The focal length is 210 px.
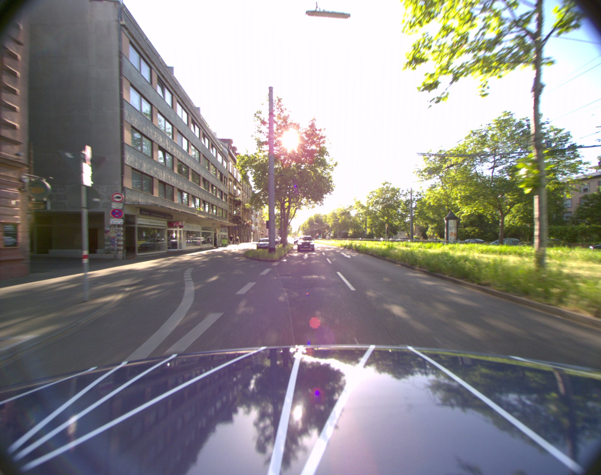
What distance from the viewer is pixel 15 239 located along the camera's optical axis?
7.82 m

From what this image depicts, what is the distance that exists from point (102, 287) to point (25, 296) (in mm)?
1668

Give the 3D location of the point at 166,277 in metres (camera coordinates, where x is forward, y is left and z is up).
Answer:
(8.99, 5.78, -1.61)

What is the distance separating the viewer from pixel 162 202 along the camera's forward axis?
1731cm

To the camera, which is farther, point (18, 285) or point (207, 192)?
point (207, 192)

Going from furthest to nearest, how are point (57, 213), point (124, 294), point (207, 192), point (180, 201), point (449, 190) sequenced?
point (449, 190)
point (207, 192)
point (180, 201)
point (57, 213)
point (124, 294)

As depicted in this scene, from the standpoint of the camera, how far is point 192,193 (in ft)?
74.6

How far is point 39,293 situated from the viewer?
6474mm

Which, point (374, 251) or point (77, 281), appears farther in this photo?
point (374, 251)

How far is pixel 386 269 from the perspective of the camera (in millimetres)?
8103

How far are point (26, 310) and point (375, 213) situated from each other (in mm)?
61029

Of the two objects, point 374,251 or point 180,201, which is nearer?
point 374,251

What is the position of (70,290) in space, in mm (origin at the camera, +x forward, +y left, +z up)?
(6902, 7575, -1664)

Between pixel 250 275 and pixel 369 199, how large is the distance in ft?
192

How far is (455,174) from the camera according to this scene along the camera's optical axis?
113ft

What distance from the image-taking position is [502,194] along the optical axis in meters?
23.1

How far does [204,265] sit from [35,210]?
6.78m

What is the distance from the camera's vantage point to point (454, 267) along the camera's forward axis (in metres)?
6.86

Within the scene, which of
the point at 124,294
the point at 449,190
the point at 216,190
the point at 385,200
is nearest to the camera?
the point at 124,294

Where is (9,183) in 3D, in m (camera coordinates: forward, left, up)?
(7.71, 10.68, 2.05)

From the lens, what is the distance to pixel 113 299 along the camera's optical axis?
5.94 metres

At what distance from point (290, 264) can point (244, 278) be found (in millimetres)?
4493

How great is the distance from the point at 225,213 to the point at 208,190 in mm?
7755
